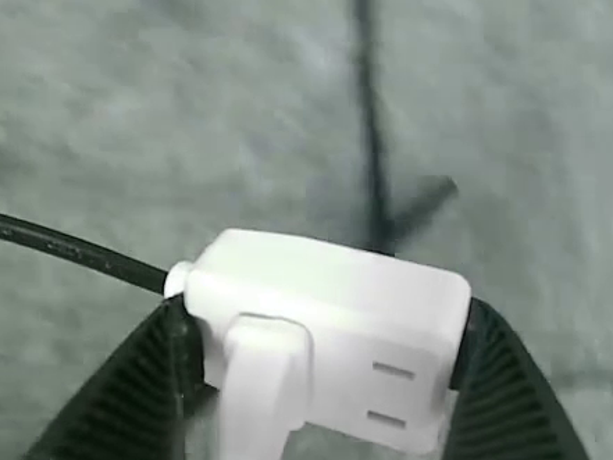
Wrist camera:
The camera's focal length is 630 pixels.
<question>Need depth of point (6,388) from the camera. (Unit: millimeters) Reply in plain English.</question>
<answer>Relative to the camera, point (6,388) sits at a depth of 204 millimeters.</answer>
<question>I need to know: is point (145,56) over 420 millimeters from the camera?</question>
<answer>No</answer>
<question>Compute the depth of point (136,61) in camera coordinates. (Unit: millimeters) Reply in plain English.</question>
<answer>The range from the camera to point (136,61) is 191 millimeters.</answer>
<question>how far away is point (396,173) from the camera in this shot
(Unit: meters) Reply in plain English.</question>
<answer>The estimated depth of point (396,173) from the camera is 0.222 meters.</answer>
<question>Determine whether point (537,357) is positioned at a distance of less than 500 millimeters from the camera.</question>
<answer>Yes</answer>
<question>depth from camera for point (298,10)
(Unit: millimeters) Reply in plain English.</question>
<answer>Point (298,10) is at a depth of 200 millimeters.</answer>
